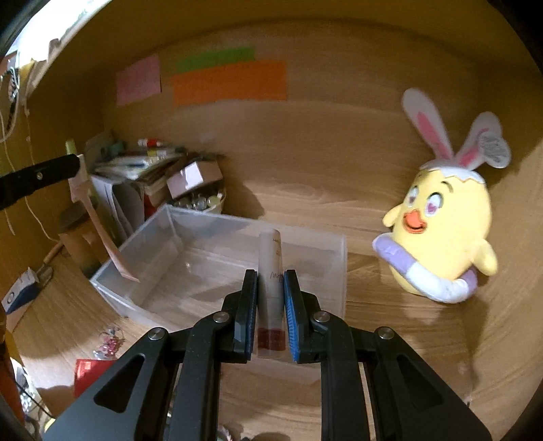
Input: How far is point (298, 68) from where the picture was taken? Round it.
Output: 0.24 m
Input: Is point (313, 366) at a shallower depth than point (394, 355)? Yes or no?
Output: No
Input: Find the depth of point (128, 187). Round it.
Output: 0.28 m
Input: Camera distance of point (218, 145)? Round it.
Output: 0.34 m
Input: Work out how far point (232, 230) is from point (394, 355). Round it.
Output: 0.24 m
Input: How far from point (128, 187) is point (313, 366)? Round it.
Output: 0.34 m
